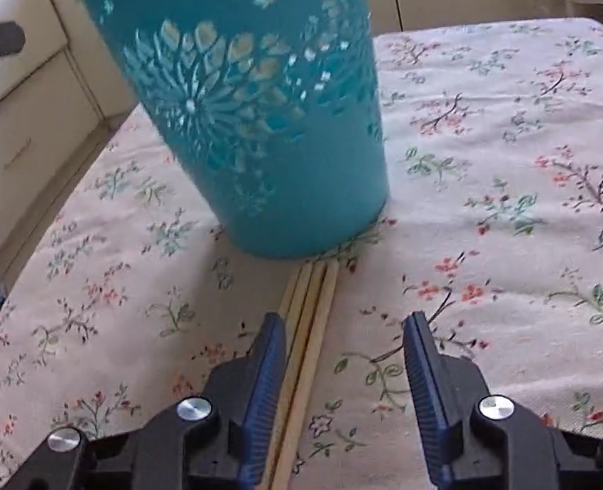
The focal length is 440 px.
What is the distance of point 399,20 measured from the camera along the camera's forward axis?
1.01 m

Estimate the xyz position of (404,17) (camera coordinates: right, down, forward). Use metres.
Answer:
(0.256, -0.587, 1.001)

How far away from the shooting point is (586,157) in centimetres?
21.0

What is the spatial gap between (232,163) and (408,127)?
146mm

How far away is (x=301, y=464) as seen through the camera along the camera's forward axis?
150 mm

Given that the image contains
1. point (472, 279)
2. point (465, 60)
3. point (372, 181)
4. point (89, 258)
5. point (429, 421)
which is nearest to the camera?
point (429, 421)

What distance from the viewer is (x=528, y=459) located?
61mm

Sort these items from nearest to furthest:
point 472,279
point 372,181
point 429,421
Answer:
point 429,421 → point 472,279 → point 372,181

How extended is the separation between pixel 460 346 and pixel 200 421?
12.0cm

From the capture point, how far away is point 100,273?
264 mm

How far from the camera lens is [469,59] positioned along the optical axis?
0.32 meters

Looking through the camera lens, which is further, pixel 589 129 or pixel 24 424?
pixel 589 129

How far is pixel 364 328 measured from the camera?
18.5 cm

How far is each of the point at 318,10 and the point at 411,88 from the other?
0.19m

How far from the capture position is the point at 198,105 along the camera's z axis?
0.517 feet

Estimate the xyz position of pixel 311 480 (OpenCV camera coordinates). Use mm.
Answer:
(2, 86, 144)

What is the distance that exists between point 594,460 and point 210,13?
160 mm

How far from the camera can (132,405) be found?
0.19m

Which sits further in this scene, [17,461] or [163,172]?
[163,172]

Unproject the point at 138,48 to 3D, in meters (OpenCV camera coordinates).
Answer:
(-0.062, -0.071, 0.142)

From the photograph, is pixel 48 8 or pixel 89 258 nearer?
pixel 89 258

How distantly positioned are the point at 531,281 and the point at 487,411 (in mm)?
118

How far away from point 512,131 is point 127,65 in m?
0.22
